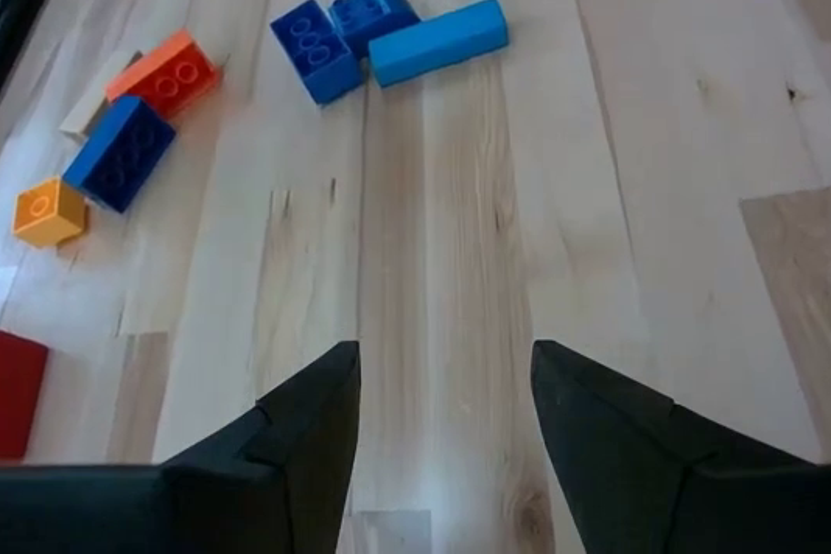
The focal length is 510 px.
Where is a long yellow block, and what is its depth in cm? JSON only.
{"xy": [49, 213], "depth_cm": 29.7}
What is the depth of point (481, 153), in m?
0.250
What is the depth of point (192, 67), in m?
0.321
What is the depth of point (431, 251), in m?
0.235
